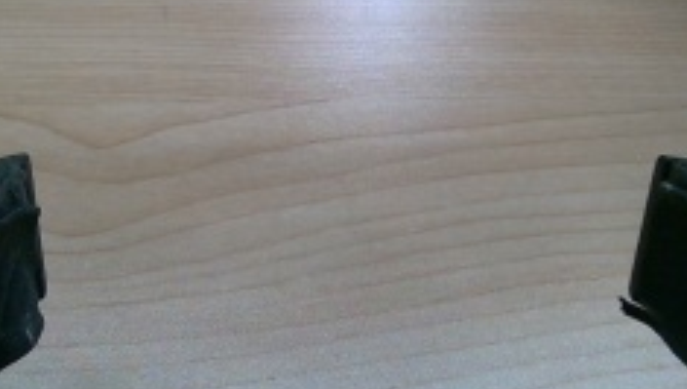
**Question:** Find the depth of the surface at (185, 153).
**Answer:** From the lens, the surface at (185, 153) is about 0.149m away.

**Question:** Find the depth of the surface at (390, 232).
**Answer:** From the lens, the surface at (390, 232) is about 0.145m away.

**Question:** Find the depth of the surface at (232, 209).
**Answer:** From the lens, the surface at (232, 209) is about 0.142m away.

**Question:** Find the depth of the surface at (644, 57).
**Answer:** From the lens, the surface at (644, 57) is about 0.199m away.

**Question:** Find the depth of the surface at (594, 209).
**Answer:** From the lens, the surface at (594, 209) is about 0.158m away.

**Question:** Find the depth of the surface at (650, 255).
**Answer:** From the lens, the surface at (650, 255) is about 0.096m away.

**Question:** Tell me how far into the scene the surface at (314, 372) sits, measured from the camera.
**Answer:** Seen from the camera, the surface at (314, 372) lies at a depth of 0.122m.

